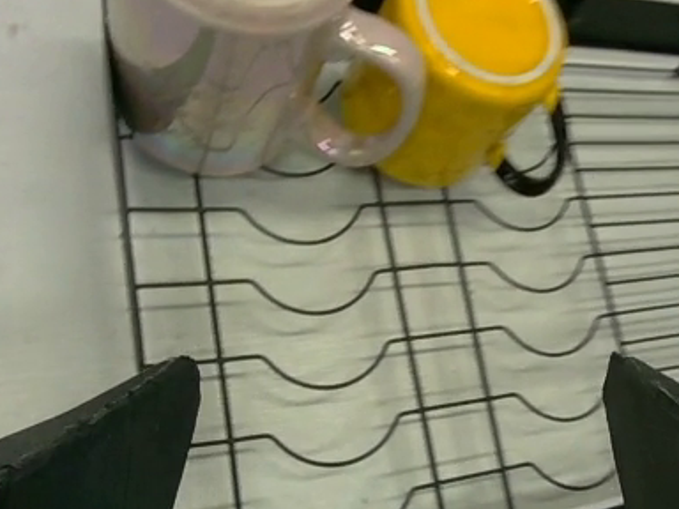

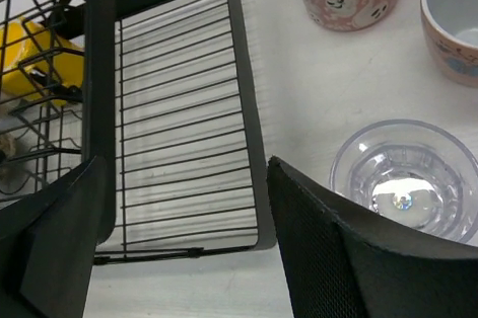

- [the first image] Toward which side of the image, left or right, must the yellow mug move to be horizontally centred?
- Left
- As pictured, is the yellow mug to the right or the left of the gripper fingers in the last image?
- Left
